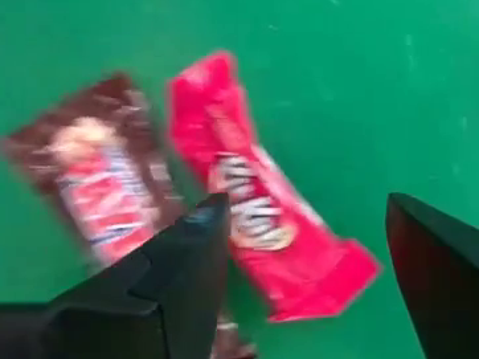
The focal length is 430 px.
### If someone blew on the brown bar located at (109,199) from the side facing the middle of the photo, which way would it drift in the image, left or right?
left

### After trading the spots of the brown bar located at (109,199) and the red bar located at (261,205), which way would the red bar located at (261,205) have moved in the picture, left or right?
left

